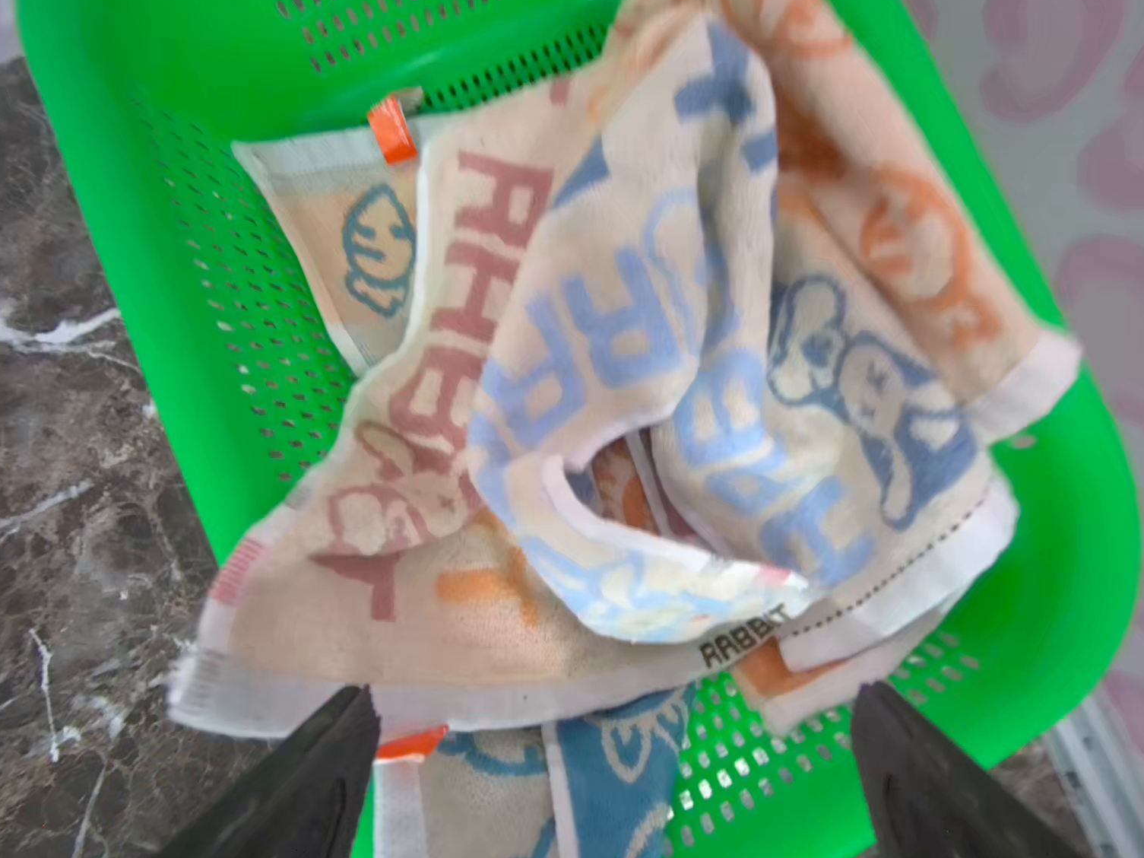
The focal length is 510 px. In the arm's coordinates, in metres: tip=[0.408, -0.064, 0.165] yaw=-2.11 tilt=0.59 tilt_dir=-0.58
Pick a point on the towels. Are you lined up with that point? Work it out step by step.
Towels: pixel (635, 360)
Where the gripper would land: (598, 617)
Error right in the picture ≈ 0.013 m
Error up in the picture ≈ 0.080 m
Picture right, in the arm's axes = (cos(yaw), sin(yaw)) = (cos(-2.11), sin(-2.11)) = (-0.513, -0.858)
Picture up, in the arm's axes = (-sin(yaw), cos(yaw)) = (0.858, -0.513)
Move = error right × picture right + error up × picture up = 0.013 × (-0.513, -0.858) + 0.080 × (0.858, -0.513) = (0.062, -0.052) m
Goal = tip + move = (0.408, -0.064) + (0.062, -0.052) = (0.470, -0.116) m
Distance to move = √(0.062² + (-0.052)²) = 0.081 m
Lined up (within 0.02 m)? 0.081 ≥ 0.02, so no
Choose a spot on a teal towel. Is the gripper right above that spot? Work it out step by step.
Teal towel: pixel (610, 771)
Where the gripper would land: (598, 617)
Error right in the picture ≈ 0.005 m
Error up in the picture ≈ -0.051 m
Picture right, in the arm's axes = (cos(yaw), sin(yaw)) = (cos(-2.11), sin(-2.11)) = (-0.513, -0.858)
Picture up, in the arm's axes = (-sin(yaw), cos(yaw)) = (0.858, -0.513)
Move = error right × picture right + error up × picture up = 0.005 × (-0.513, -0.858) + (-0.051) × (0.858, -0.513) = (-0.046, 0.022) m
Goal = tip + move = (0.408, -0.064) + (-0.046, 0.022) = (0.362, -0.042) m
Distance to move = √((-0.046)² + 0.022²) = 0.051 m
Lined up (within 0.02 m)? 0.051 ≥ 0.02, so no
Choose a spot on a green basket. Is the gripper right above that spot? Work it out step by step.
Green basket: pixel (199, 202)
Where the gripper would land: (598, 617)
Error right in the picture ≈ -0.141 m
Error up in the picture ≈ 0.133 m
Picture right, in the arm's axes = (cos(yaw), sin(yaw)) = (cos(-2.11), sin(-2.11)) = (-0.513, -0.858)
Picture up, in the arm's axes = (-sin(yaw), cos(yaw)) = (0.858, -0.513)
Move = error right × picture right + error up × picture up = -0.141 × (-0.513, -0.858) + 0.133 × (0.858, -0.513) = (0.186, 0.053) m
Goal = tip + move = (0.408, -0.064) + (0.186, 0.053) = (0.594, -0.011) m
Distance to move = √(0.186² + 0.053²) = 0.193 m
Lined up (within 0.02 m)? 0.193 ≥ 0.02, so no
